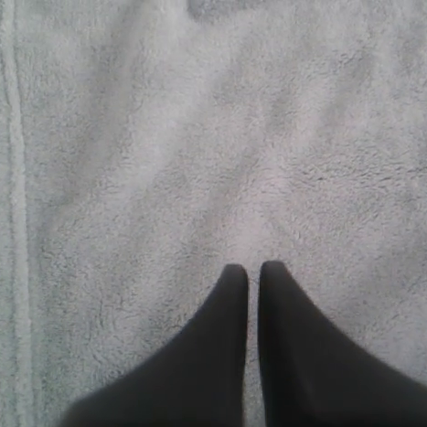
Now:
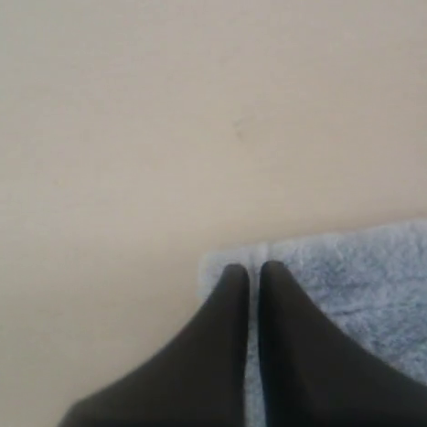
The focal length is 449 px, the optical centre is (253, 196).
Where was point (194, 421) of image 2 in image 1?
on the gripper
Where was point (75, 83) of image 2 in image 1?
out of view
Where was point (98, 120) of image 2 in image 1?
out of view
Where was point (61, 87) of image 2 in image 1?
out of view
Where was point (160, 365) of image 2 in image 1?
on the gripper
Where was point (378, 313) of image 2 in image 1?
[62, 16]
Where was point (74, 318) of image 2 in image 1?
out of view
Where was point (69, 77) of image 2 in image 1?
out of view
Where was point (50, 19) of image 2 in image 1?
out of view
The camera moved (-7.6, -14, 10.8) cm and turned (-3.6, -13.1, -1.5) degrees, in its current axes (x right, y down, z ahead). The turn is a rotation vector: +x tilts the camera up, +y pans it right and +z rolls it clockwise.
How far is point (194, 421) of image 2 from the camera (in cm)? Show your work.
Match in image 1: it moves with the camera, so can't triangulate
Depth ≈ 5.0 cm
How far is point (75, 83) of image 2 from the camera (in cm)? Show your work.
Match in image 1: out of view, so can't triangulate
Depth ≈ 17.1 cm
